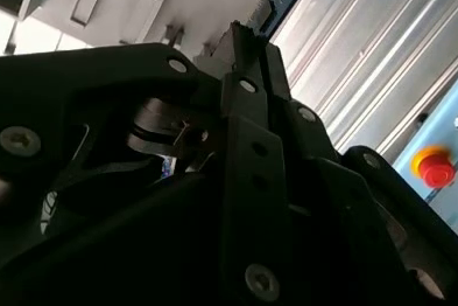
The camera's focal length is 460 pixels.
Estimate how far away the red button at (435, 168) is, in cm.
41.9
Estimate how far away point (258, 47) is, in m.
0.157
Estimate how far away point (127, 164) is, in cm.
10.9
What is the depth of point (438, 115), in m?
0.394
